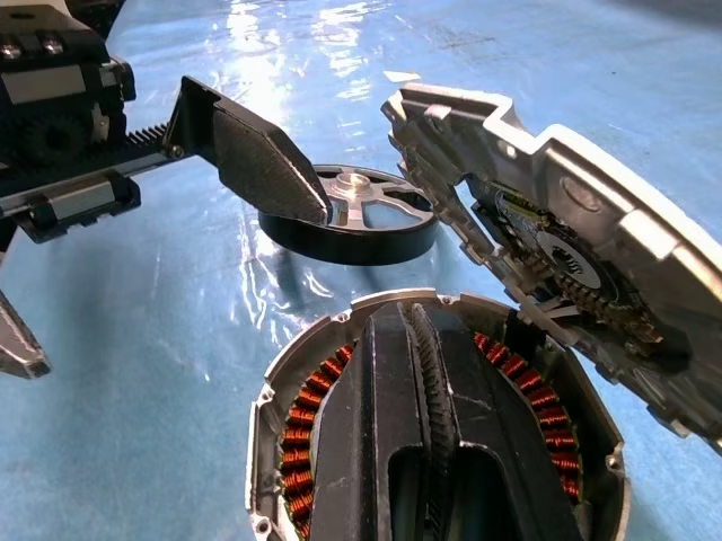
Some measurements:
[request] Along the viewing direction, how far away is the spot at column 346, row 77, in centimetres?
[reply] 37.5 centimetres
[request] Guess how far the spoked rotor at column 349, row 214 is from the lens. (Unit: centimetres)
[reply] 18.4 centimetres
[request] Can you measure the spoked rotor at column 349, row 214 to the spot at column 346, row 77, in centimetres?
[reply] 23.8 centimetres
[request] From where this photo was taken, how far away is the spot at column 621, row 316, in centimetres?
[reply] 7.9 centimetres
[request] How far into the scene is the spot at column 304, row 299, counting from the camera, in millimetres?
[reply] 196 millimetres
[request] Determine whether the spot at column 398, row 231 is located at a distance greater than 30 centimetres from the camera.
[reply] no
